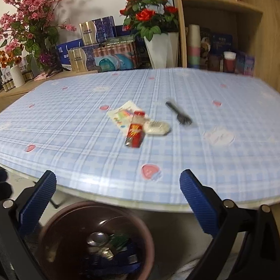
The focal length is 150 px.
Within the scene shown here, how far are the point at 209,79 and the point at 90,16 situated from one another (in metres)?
0.912

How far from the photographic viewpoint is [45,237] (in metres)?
0.259

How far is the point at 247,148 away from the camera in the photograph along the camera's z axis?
0.758 ft

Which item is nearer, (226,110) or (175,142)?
(175,142)

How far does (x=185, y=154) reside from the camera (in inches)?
9.39

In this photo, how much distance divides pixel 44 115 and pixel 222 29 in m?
1.052

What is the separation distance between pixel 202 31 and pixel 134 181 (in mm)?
837

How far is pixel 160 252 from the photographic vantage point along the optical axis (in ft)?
1.608

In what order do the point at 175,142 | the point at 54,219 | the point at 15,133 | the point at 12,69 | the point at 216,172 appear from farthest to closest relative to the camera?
the point at 12,69 → the point at 15,133 → the point at 54,219 → the point at 175,142 → the point at 216,172

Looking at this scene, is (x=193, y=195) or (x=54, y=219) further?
(x=54, y=219)

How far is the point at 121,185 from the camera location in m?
0.211

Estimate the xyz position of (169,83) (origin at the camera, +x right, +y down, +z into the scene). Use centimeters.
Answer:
(10.3, -18.5, 48.2)

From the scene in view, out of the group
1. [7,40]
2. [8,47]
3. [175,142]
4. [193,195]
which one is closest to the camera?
[193,195]

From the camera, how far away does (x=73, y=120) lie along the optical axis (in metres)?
0.346

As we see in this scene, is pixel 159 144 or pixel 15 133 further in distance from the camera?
pixel 15 133

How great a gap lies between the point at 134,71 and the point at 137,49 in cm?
18.3

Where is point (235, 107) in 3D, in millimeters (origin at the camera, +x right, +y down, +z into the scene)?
(252, -78, 341)

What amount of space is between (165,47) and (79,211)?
68.8 centimetres

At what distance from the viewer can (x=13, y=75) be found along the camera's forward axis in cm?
88.1

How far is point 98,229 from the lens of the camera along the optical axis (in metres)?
0.426

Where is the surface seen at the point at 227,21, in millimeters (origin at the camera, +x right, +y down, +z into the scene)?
(582, -702, 625)

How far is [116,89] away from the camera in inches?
18.45

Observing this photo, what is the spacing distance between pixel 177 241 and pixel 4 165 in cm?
65.5
